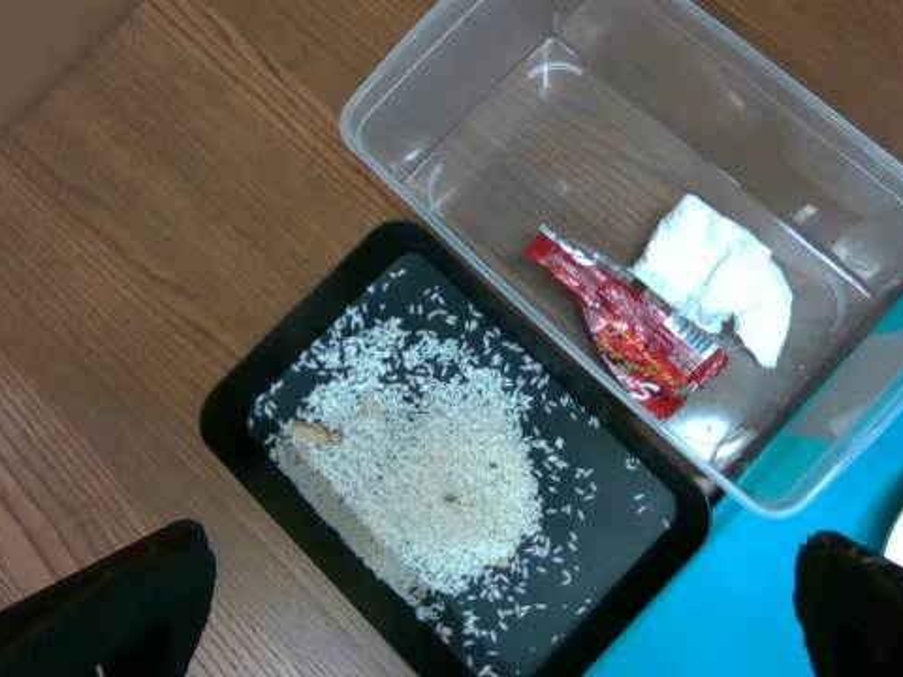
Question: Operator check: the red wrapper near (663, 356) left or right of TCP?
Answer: right

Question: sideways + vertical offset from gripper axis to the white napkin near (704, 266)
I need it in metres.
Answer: right 0.119 m, down 0.050 m

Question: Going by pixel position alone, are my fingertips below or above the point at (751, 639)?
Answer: above

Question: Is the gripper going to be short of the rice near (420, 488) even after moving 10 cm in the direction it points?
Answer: yes

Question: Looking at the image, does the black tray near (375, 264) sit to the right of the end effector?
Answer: no

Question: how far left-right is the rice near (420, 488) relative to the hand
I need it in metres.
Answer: left 0.057 m

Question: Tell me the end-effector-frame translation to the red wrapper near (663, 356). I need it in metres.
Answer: right 0.092 m, down 0.095 m, forward 0.251 m

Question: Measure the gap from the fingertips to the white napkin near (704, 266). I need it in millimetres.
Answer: 312 mm

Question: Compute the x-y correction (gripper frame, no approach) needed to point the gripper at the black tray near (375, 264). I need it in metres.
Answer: left 0.090 m, down 0.063 m

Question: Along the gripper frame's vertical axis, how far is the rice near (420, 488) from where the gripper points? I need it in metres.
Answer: down 0.187 m

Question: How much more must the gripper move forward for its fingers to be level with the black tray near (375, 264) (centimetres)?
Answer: 32.3 cm

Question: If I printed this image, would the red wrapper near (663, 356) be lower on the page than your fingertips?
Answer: no

